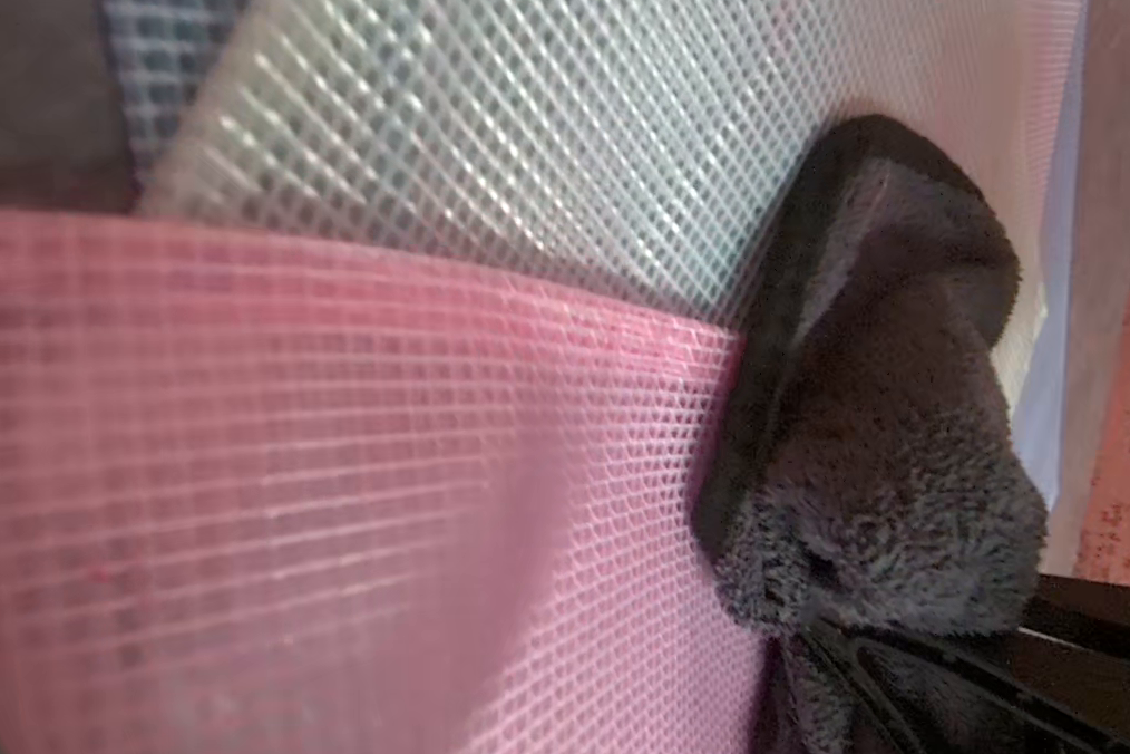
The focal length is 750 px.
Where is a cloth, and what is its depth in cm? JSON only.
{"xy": [874, 456], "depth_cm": 13.8}
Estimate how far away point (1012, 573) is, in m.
0.15
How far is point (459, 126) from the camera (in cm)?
9.2
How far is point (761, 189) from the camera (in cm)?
14.1
